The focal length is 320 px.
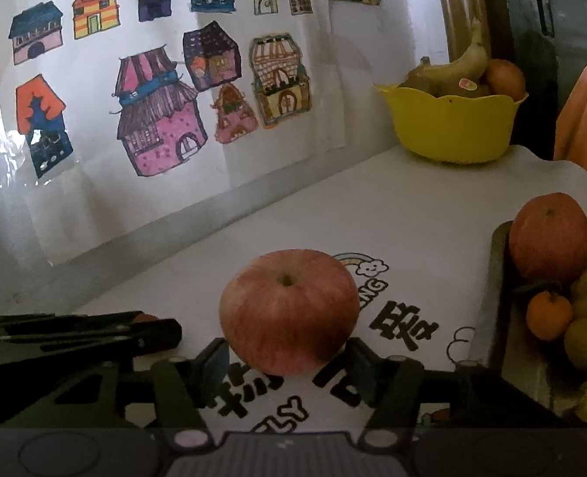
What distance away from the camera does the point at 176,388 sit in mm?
74

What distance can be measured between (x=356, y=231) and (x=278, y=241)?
69 millimetres

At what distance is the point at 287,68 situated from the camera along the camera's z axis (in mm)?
326

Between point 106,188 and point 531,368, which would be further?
point 106,188

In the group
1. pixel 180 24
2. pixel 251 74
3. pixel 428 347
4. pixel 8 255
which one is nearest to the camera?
pixel 428 347

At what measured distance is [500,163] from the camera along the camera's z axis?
378 millimetres

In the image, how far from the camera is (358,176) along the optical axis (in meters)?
0.390

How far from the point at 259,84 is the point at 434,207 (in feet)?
0.702

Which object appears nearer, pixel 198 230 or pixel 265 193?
pixel 198 230

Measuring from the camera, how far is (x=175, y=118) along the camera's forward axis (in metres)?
0.262

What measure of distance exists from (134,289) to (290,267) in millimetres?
178

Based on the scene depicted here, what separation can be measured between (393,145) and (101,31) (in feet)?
1.425

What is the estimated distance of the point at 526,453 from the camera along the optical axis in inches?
1.51

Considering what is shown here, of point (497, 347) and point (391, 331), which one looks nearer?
point (497, 347)

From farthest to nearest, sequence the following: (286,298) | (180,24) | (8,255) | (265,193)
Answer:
(265,193) → (180,24) → (8,255) → (286,298)

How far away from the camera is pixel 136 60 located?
222 mm

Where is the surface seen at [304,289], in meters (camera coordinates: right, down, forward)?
(0.004, 0.020, 0.129)

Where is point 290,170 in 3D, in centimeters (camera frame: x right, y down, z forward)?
(-0.3, -7.9, 37.1)

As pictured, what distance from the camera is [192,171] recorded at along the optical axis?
11.17 inches

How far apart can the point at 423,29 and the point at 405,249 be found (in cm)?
45.5

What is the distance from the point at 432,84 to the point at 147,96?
321mm

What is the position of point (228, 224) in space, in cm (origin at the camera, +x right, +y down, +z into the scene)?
(-6.9, -1.6, 33.9)

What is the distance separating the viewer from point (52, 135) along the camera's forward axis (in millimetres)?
197
